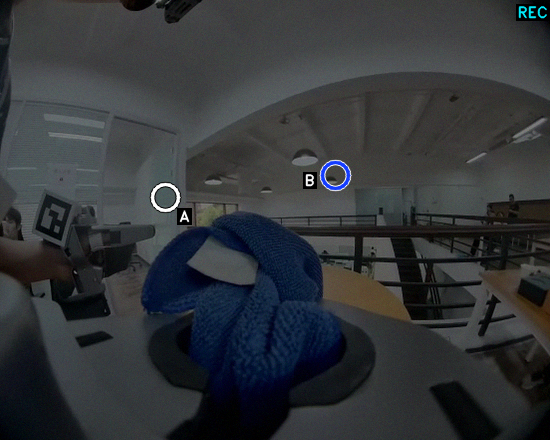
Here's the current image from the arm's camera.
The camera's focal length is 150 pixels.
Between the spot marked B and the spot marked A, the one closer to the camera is the spot marked A.
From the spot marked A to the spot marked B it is 5.85 m.
